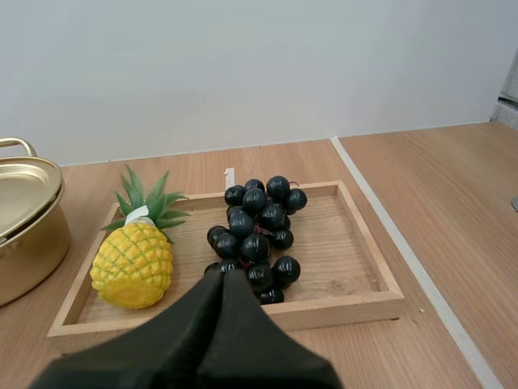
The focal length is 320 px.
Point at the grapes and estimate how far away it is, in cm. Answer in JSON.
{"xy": [259, 236], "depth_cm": 24.1}
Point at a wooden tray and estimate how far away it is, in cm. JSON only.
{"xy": [341, 313], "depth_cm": 23.1}
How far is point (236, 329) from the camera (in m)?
0.070
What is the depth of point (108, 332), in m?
0.225
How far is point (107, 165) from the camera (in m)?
0.475
